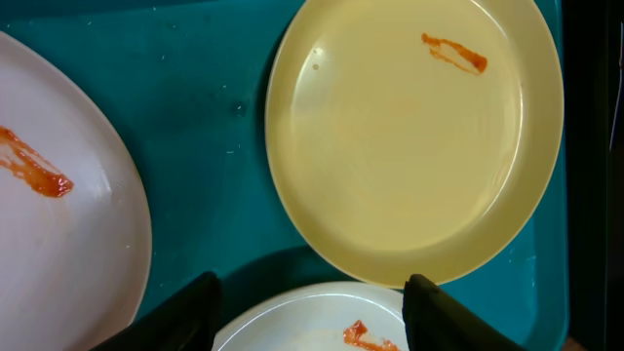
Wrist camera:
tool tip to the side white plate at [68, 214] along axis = 5.1 cm
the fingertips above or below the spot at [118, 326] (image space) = above
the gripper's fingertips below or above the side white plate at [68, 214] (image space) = below
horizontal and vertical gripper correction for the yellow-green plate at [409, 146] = right 6.0 cm, up 0.3 cm
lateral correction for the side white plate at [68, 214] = left 11.2 cm
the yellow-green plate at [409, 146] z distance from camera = 19.4 cm
